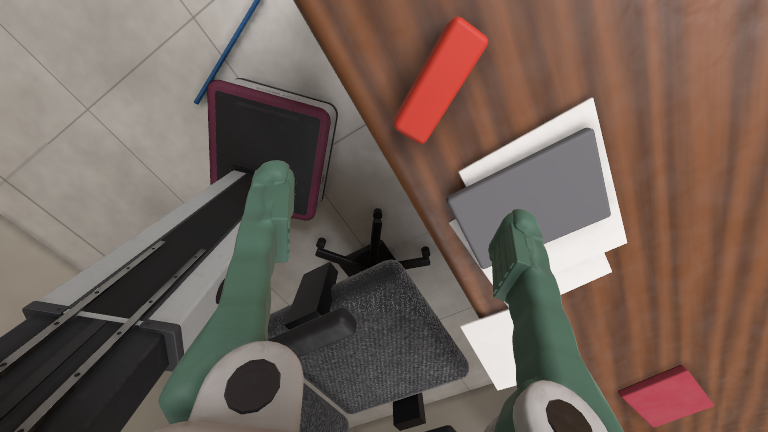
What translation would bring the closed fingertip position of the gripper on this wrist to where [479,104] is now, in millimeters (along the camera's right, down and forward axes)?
(126, -153, 242)

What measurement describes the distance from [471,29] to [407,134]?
0.132 meters

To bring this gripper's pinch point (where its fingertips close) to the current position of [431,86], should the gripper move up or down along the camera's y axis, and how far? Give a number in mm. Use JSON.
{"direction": "up", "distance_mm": 153}

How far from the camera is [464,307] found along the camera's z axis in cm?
160.5

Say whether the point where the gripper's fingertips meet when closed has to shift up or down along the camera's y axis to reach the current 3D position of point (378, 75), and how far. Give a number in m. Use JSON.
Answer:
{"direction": "up", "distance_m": 0.184}

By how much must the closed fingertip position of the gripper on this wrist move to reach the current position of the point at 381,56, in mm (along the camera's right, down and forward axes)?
(-10, -203, 214)

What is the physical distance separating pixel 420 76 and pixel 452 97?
4.7 cm

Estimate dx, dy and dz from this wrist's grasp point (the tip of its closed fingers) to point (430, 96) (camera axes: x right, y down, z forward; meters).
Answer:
(0.050, -0.143, 0.196)

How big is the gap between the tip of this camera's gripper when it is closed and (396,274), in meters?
0.658

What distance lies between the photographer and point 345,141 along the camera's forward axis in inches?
44.94

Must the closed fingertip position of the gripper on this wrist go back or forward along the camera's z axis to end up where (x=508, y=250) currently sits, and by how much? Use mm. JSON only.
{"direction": "back", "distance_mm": 22}

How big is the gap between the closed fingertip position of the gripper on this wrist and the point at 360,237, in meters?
1.244

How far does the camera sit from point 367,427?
7.158 feet

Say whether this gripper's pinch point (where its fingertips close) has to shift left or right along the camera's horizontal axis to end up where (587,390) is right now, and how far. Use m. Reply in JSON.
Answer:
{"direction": "right", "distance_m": 0.042}

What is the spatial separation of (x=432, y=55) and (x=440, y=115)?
0.068m

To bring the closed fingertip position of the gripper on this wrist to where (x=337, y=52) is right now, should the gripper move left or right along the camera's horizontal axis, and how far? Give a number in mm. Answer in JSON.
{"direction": "left", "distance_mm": 67}

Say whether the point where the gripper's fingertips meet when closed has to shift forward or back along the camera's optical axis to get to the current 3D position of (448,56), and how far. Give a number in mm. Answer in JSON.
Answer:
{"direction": "forward", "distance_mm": 176}

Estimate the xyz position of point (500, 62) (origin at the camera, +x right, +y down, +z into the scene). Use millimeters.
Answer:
(153, -201, 354)

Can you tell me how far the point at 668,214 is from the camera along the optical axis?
1.518 feet

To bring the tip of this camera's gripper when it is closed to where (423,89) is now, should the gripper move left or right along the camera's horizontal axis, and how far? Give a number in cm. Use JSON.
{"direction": "right", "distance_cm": 4.1}
